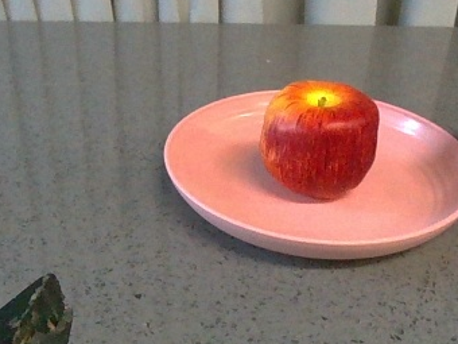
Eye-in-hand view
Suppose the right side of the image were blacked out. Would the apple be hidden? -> yes
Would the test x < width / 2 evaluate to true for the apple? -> no
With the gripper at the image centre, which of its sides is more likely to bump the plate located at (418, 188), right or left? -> right
